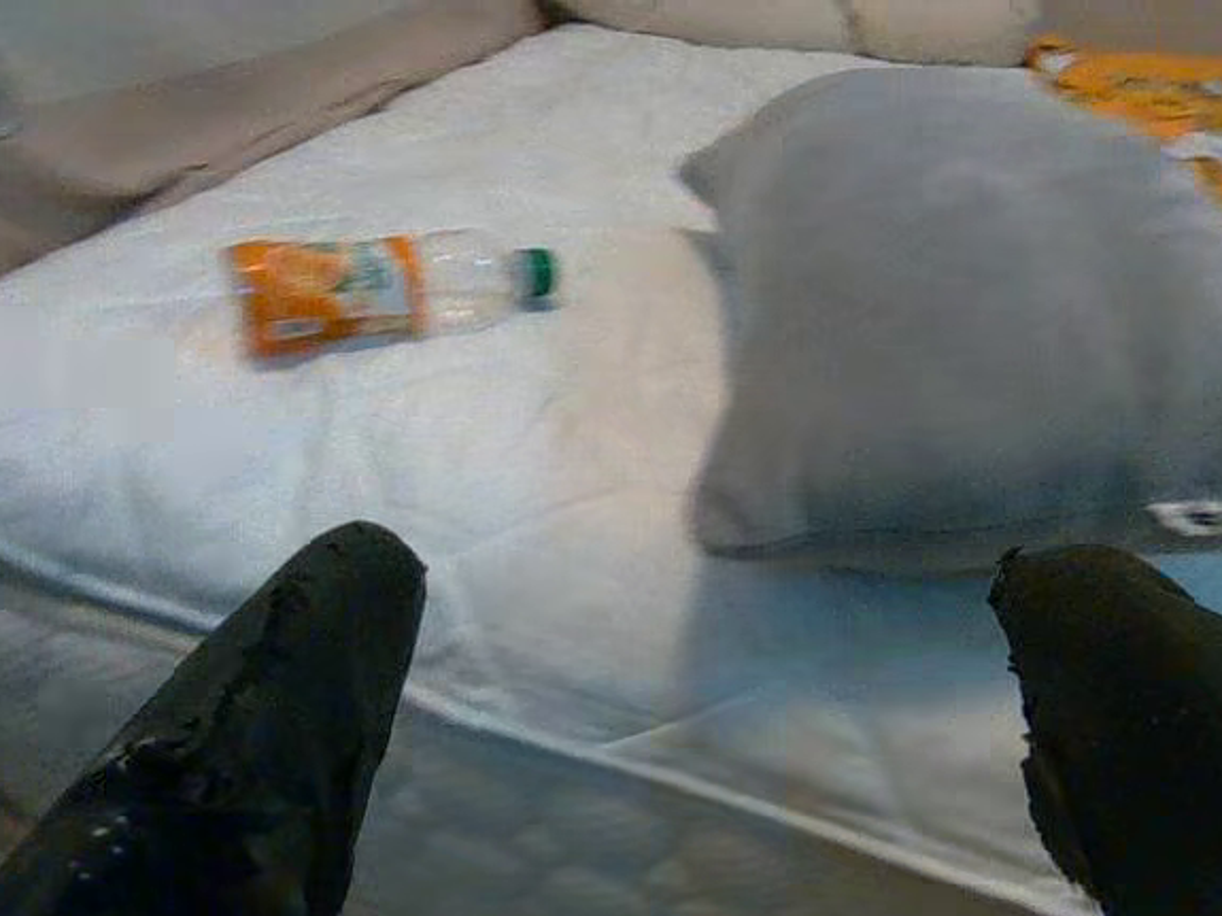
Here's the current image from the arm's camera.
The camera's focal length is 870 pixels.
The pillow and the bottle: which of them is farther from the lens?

The bottle

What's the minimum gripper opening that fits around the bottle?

5.7cm

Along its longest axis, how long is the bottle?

17.9cm

